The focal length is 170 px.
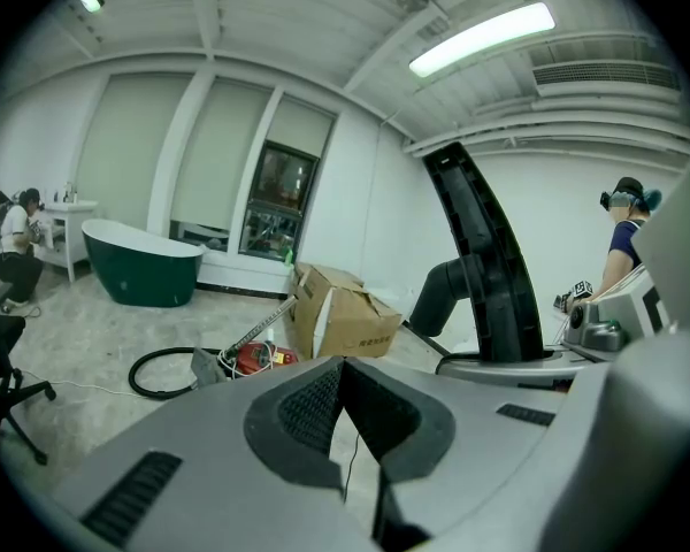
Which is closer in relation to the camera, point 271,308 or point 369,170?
point 271,308

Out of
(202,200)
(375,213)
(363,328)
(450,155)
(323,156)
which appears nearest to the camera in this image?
(450,155)

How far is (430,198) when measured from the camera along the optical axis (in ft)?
7.55

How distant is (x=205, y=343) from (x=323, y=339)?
89.8 cm

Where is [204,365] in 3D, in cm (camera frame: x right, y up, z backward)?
(-57.8, -37.4, -55.6)

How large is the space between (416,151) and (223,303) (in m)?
3.32

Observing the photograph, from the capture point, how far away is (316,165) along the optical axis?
206.1 cm

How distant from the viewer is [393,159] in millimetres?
2218

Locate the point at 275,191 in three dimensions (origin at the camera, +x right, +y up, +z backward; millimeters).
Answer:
(-885, 1075, -1982)

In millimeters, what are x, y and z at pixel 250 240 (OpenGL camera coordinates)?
(-1223, 448, -2046)

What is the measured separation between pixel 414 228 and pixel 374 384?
2767 mm

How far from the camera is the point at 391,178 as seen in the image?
2.29 metres

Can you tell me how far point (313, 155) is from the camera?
1962 millimetres

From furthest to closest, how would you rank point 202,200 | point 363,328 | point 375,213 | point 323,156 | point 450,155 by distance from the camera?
point 375,213 → point 323,156 → point 202,200 → point 363,328 → point 450,155

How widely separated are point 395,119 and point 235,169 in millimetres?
2190

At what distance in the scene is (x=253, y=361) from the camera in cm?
61.4

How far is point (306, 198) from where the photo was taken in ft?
7.14

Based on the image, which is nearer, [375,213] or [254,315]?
[254,315]

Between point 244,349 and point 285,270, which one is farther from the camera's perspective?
point 285,270

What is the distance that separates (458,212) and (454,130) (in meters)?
2.51

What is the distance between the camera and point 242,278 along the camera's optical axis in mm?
1862

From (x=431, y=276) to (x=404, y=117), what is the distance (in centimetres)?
281.6

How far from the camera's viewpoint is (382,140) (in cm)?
206.5
